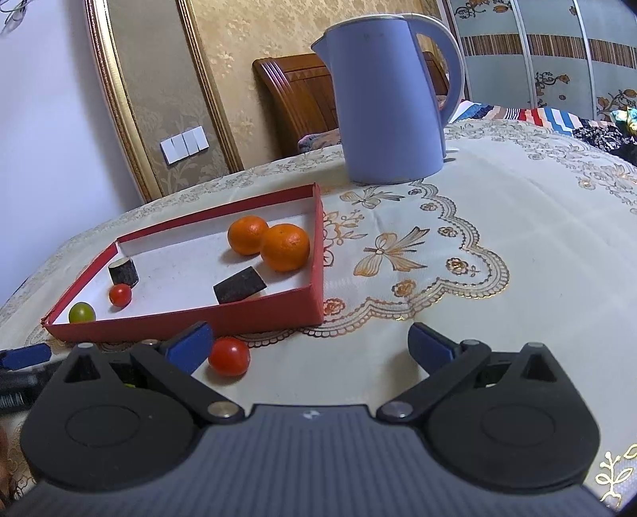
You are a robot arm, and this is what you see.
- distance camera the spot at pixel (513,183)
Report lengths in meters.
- The spot at pixel (513,183) sits about 0.287 meters away.
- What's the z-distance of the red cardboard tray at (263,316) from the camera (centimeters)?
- About 18.8 centimeters.
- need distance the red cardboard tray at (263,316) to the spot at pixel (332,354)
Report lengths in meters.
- Straight line: 0.051 meters.
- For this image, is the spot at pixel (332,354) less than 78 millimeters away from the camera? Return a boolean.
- false
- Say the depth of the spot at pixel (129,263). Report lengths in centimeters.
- Its depth is about 30.6 centimeters.
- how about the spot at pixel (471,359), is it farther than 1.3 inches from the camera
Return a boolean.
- true
